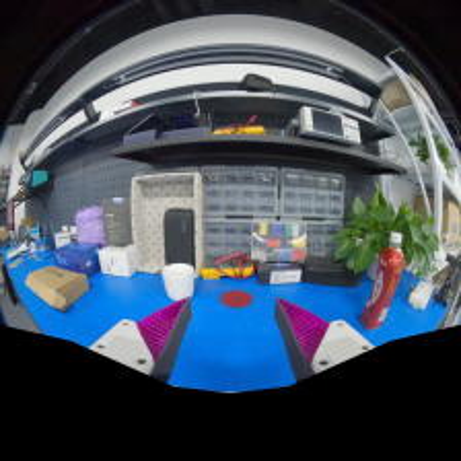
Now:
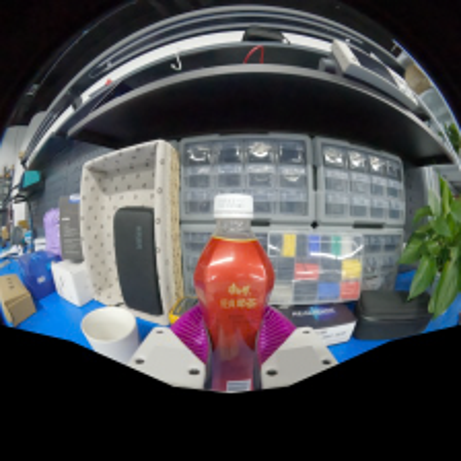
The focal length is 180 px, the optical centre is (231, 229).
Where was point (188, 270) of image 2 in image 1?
[206, 245]
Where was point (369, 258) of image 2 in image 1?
[314, 238]
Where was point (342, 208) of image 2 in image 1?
[295, 209]
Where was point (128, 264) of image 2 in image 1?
[175, 242]
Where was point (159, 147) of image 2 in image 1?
[196, 177]
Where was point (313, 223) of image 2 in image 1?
[277, 217]
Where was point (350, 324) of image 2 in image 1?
[298, 271]
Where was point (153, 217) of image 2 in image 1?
[193, 215]
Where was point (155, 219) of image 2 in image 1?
[195, 216]
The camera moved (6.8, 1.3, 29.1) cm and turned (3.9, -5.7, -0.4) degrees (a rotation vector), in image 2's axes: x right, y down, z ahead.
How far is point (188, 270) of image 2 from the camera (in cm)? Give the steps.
Same point in image 1: (206, 245)
Lens distortion: small
Corrected for the turn = (206, 245) rotated by (-3.9, 5.7, 0.4) degrees = (224, 257)
Shift in x = 224 - 188 = 36 px
Pixels from centre = 224 - 231 = -7 px
Depth = (focal length · move right - pixels from centre · move ahead) / shift = (180 · 6.8 - (-7) · 29.1) / 36 = (1224 - (-203.7)) / 36 = 1427.7 / 36 = 39.7 cm
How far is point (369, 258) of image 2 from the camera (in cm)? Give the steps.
Same point in image 1: (314, 238)
Lens distortion: too large to triangulate
Depth by eye ≈ 32.6 cm
